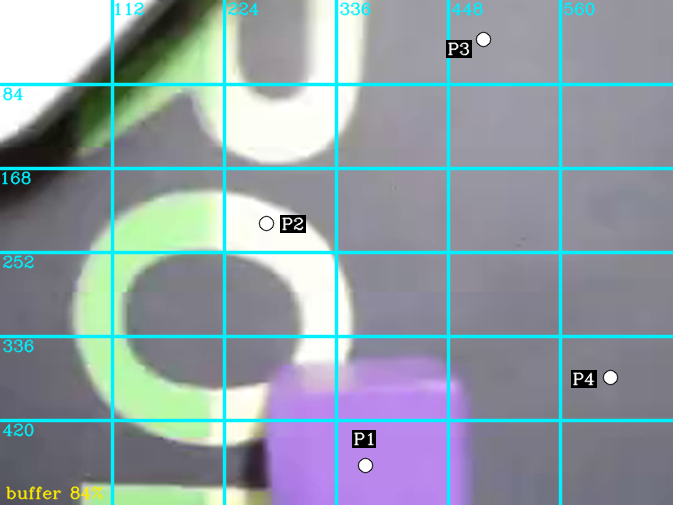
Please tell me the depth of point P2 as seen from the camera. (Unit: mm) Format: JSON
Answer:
{"value_mm": 101}
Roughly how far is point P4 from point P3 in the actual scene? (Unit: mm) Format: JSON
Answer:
{"value_mm": 45}
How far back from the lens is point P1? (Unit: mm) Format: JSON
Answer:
{"value_mm": 83}
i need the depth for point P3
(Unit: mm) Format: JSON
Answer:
{"value_mm": 97}
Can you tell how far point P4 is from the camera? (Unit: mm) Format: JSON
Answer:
{"value_mm": 101}
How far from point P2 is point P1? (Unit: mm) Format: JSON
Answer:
{"value_mm": 34}
